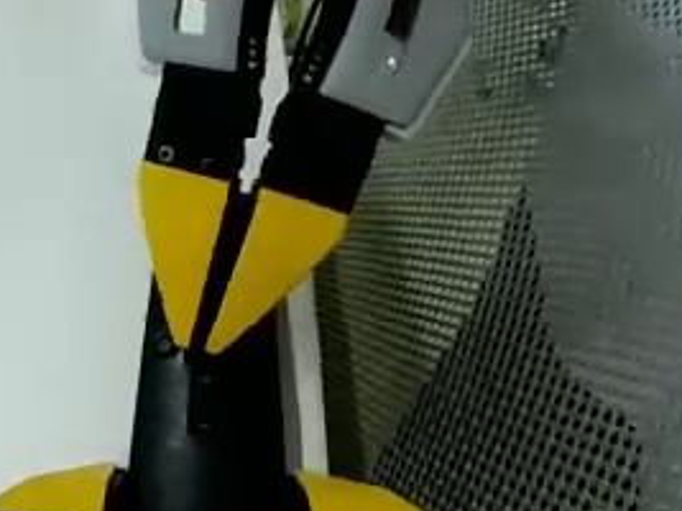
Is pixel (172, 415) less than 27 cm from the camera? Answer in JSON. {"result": true}
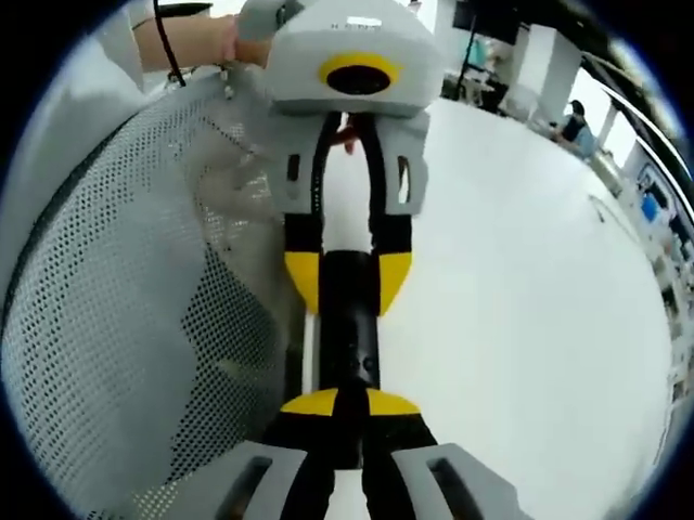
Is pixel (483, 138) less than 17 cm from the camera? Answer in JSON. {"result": false}
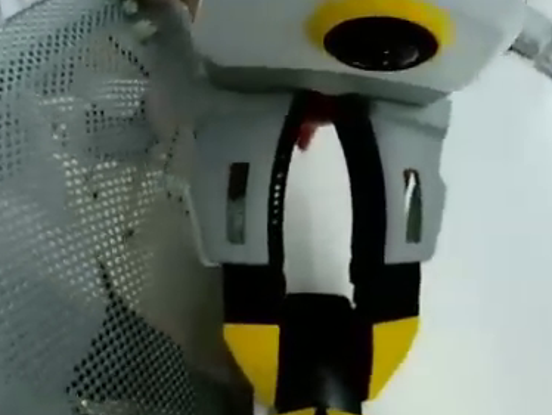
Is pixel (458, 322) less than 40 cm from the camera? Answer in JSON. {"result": true}
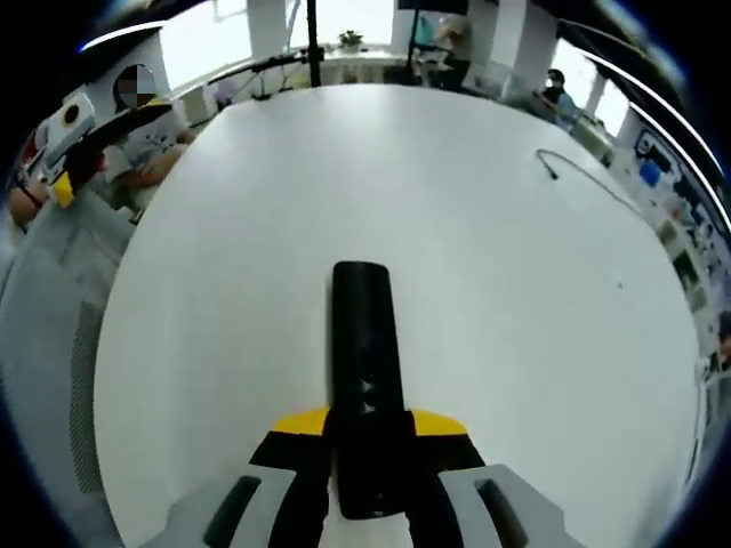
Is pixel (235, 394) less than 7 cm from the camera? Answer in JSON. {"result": false}
